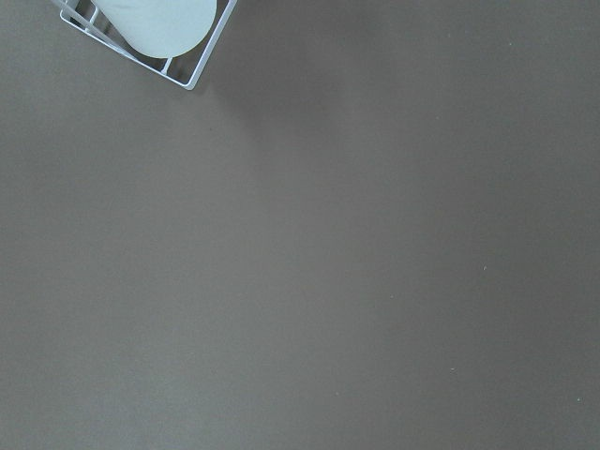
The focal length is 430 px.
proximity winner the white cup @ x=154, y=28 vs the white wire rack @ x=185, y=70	the white cup
